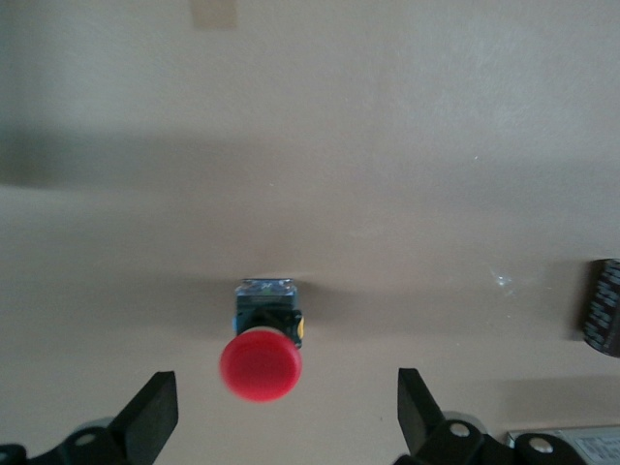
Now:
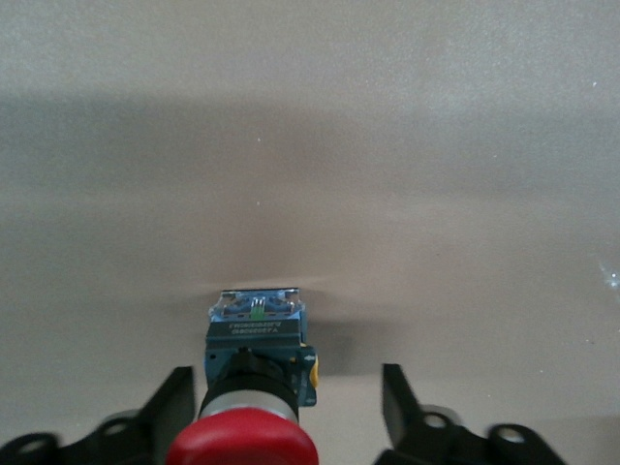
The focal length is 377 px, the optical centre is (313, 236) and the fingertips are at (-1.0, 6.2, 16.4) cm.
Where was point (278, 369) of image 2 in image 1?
[279, 322]
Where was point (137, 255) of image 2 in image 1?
[184, 252]
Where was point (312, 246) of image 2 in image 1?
[302, 251]
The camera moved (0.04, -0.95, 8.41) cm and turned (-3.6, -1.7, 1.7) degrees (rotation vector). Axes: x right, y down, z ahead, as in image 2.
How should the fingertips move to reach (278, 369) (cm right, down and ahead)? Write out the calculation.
Same point in image 1: (279, 322)
Lens distortion: small
Without the rotation = (279, 322) rotated by (3.6, 1.7, -1.7) degrees = (293, 298)
Shift in y = 298 - 369 = -71 px
Pixels from centre = 298 - 236 = 62 px
Depth = (focal length * move down - pixels from centre * move ahead) / shift = (377 * (-0.95) - 62 * 8.41) / (-71) = (-358.15 - 521.42) / (-71) = -879.57 / (-71) = 12.4 cm
Right of the camera = (x - centre x) * depth / focal length = (278 - 313) * 12.4 / 377 = -1.2 cm
Down from the camera = (y - centre y) * depth / focal length = (369 - 236) * 12.4 / 377 = 4.4 cm
From the fingertips = (right, down, depth) - fingertips = (-1.2, 4.4, 12.4) - (-1.0, 6.2, 16.4) = (-0.2, -1.8, -4.0) cm
If I closed now, would that point be between the fingertips? no
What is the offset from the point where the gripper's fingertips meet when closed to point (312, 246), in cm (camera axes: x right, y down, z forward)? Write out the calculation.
Same point in image 1: (302, 251)
Lens distortion: small
Without the rotation = (302, 251) rotated by (3.6, 1.7, -1.7) degrees = (313, 227)
Shift in y = 227 - 246 = -19 px
Pixels from centre = 227 - 236 = -9 px
Depth = (focal length * move down - pixels from centre * move ahead) / shift = (377 * (-0.95) - (-9) * 8.41) / (-19) = (-358.15 - (-75.69)) / (-19) = -282.46 / (-19) = 14.9 cm
Right of the camera = (x - centre x) * depth / focal length = (312 - 313) * 14.9 / 377 = 0.0 cm
Down from the camera = (y - centre y) * depth / focal length = (246 - 236) * 14.9 / 377 = 0.4 cm
From the fingertips = (right, down, depth) - fingertips = (0.0, 0.4, 14.9) - (-1.0, 6.2, 16.4) = (1.0, -5.8, -1.5) cm
If I closed now, would that point be between the fingertips? no
